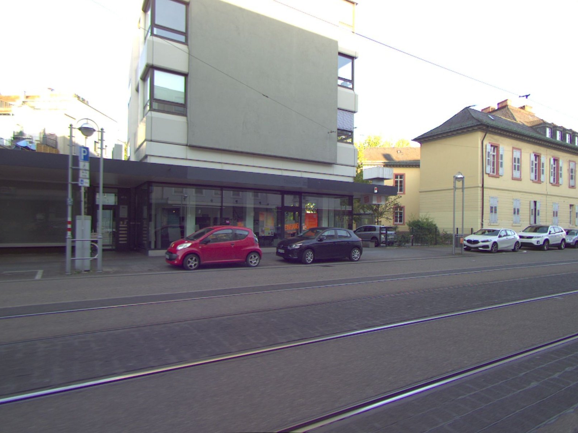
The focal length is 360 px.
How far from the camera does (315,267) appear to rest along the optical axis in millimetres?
12611

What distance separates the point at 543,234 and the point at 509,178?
23.9 ft

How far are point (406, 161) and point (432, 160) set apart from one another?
14.5 meters

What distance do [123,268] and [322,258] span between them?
809 cm

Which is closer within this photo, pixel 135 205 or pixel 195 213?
pixel 135 205

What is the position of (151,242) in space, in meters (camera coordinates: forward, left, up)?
(16.94, 6.67, -1.20)

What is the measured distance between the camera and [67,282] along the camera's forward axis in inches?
338

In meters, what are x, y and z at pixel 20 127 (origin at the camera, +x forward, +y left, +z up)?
(38.29, 29.94, 9.56)

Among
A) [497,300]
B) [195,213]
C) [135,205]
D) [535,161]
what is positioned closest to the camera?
[497,300]

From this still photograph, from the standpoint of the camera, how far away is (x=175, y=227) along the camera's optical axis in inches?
632

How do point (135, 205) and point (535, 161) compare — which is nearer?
point (135, 205)

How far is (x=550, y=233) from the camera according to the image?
85.7 ft

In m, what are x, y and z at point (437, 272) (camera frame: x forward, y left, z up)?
(10.35, -4.22, -1.53)

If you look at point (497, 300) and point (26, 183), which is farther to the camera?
point (26, 183)

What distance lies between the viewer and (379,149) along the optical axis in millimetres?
48386

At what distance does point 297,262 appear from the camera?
14067 mm

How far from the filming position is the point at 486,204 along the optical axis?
29322 mm

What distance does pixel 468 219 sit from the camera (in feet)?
94.8

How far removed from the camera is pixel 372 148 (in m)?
48.6

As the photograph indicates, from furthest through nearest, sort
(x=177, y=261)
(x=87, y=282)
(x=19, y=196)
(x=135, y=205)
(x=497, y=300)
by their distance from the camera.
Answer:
(x=135, y=205)
(x=19, y=196)
(x=177, y=261)
(x=87, y=282)
(x=497, y=300)

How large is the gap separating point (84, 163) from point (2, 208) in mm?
7188

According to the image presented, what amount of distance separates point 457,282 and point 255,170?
11678mm

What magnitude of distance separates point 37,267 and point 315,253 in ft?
32.4
